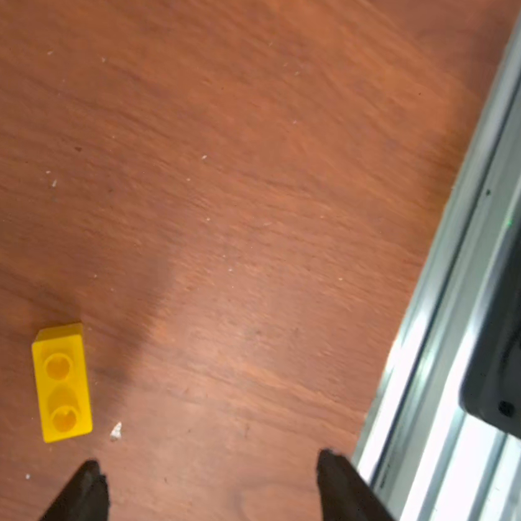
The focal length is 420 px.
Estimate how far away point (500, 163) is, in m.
0.214
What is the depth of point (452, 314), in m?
0.210
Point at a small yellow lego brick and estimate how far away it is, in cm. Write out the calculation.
Pixel: (59, 356)
Edges: (36, 385), (87, 380)
Size in the image = sqrt((87 - 36)**2 + (385 - 380)**2) = 51 px
Actual size ~ 1.6 cm
Distance from the camera = focal length * actual size / size in the image = 420 * 1.6 / 51 = 13.2 cm
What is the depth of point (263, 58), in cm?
17.8
